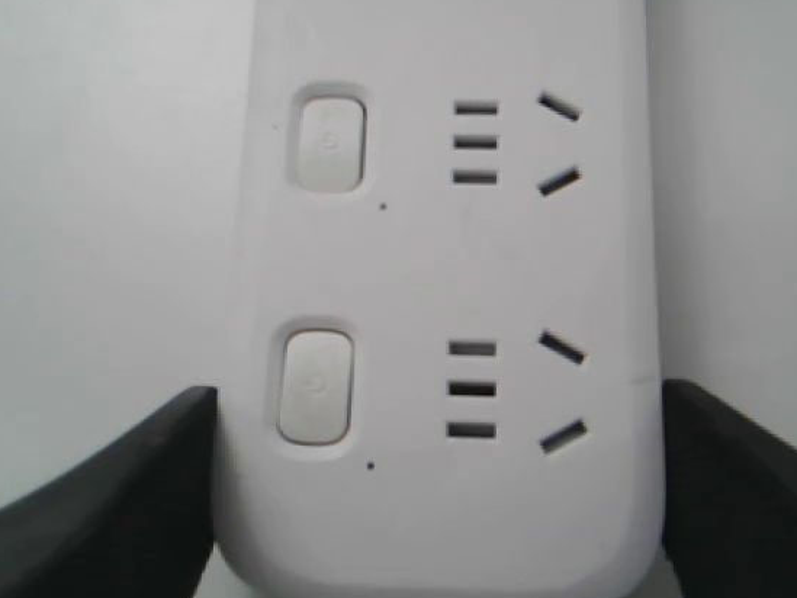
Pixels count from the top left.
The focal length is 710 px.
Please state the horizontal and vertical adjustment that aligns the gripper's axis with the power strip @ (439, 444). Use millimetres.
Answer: left by 1 / up by 14
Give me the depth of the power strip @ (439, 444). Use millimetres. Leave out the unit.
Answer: 101
